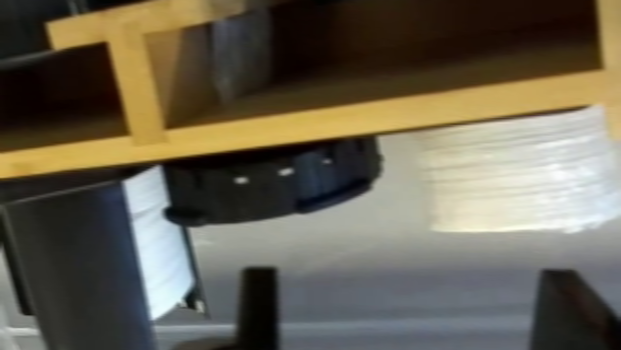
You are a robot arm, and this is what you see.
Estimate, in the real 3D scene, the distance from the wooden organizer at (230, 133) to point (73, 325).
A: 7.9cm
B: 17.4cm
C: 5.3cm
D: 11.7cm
D
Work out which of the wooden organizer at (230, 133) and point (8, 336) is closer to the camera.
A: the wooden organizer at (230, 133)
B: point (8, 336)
A
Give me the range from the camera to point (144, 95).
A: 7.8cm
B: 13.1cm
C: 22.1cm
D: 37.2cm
C
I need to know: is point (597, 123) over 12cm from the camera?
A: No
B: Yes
B
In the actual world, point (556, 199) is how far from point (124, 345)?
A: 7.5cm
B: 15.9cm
B
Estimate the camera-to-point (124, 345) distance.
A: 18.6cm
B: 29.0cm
B
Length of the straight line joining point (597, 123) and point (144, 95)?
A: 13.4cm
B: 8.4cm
A
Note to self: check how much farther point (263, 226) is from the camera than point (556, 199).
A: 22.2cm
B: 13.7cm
B
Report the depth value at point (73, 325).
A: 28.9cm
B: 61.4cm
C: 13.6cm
A
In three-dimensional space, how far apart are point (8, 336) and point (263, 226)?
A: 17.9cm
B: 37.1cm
A
